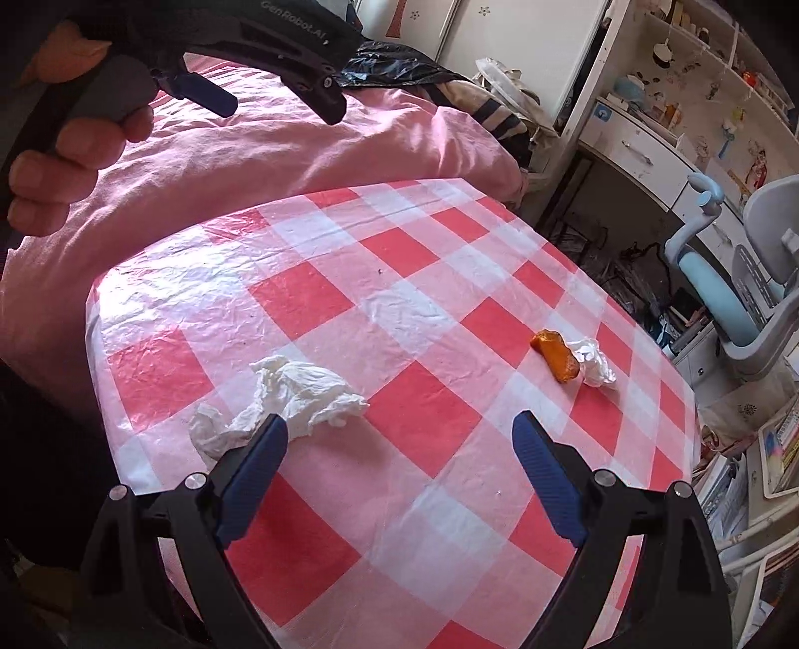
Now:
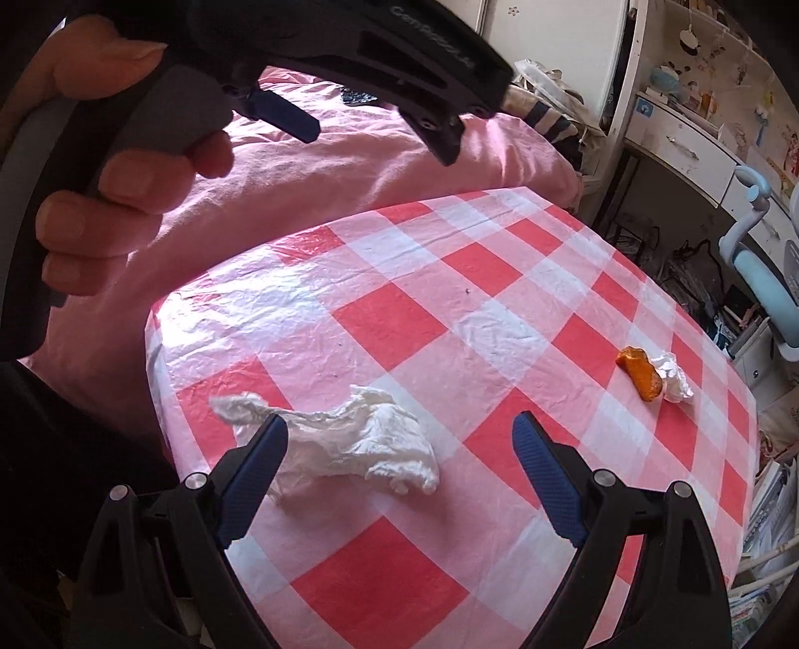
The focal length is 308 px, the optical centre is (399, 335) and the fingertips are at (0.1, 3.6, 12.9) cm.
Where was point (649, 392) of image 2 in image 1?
[564, 374]
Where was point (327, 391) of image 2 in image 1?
[235, 357]
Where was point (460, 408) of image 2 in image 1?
[358, 377]
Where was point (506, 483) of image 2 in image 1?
[399, 449]
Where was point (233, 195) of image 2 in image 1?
[174, 177]
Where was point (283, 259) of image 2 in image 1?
[212, 238]
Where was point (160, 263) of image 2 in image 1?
[103, 241]
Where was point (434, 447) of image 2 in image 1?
[330, 411]
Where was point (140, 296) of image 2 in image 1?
[84, 271]
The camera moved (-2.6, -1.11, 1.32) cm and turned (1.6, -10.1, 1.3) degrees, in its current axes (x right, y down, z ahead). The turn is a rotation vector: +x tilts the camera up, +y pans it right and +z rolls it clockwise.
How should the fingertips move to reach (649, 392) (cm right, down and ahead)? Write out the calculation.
Same point in image 1: (564, 374)
Lens distortion: too large to triangulate
Depth ≈ 17.3 cm
Right of the camera ≈ 18.9 cm
Down from the camera ≈ 4.3 cm
Offset = (right, down, depth) - fingertips = (18.9, 4.3, 17.3) - (0.1, 3.6, 12.9) = (18.8, 0.7, 4.4) cm
Between the fingers? no
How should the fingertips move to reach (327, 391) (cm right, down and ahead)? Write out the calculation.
Same point in image 1: (235, 357)
Lens distortion: too large to triangulate
Depth ≈ 16.1 cm
Right of the camera ≈ -3.9 cm
Down from the camera ≈ 3.0 cm
Offset = (right, down, depth) - fingertips = (-3.9, 3.0, 16.1) - (0.1, 3.6, 12.9) = (-4.0, -0.6, 3.2) cm
Between the fingers? no
